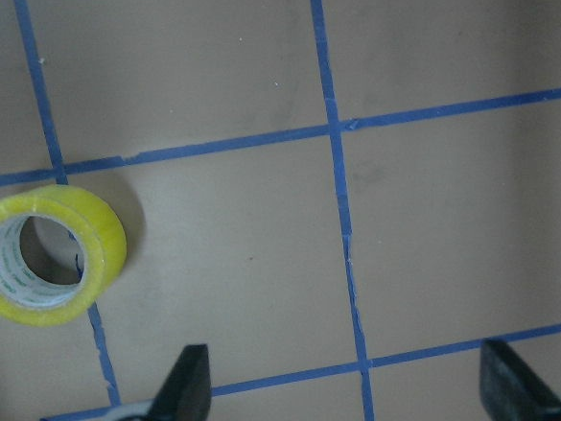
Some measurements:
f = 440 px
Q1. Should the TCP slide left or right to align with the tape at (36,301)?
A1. Left

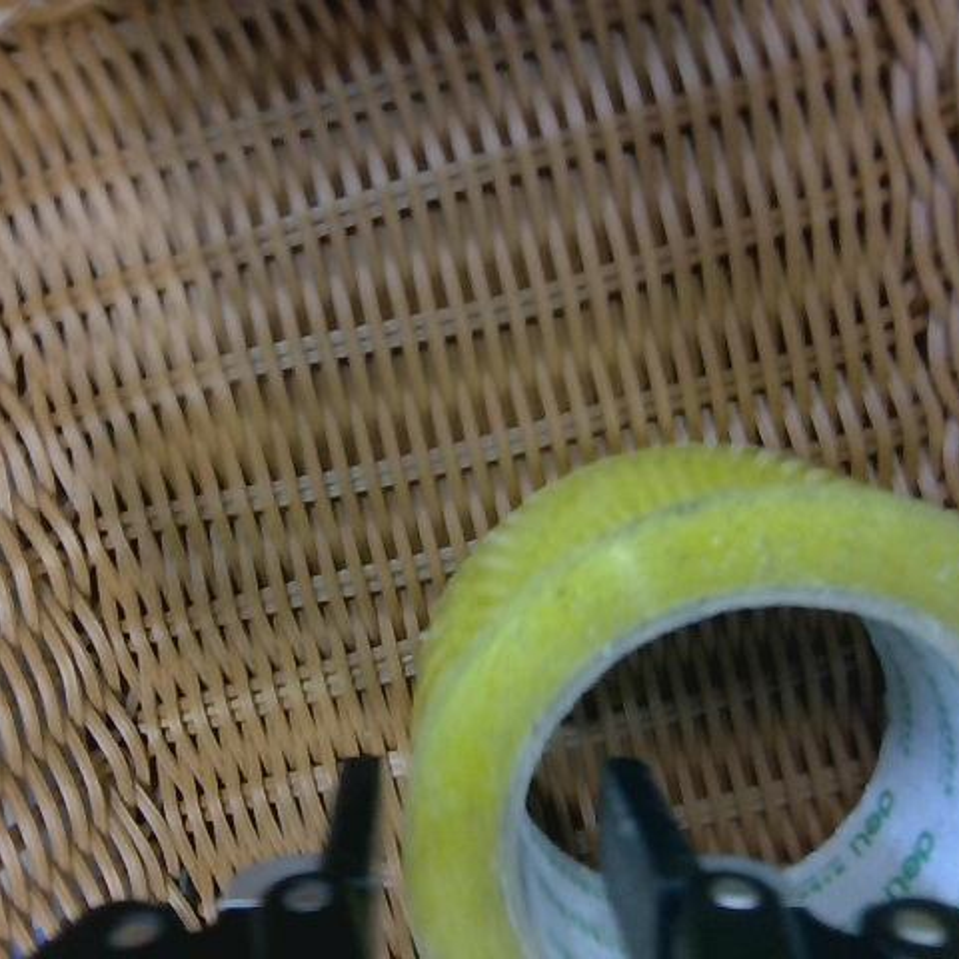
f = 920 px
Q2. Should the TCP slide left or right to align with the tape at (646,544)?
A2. Right

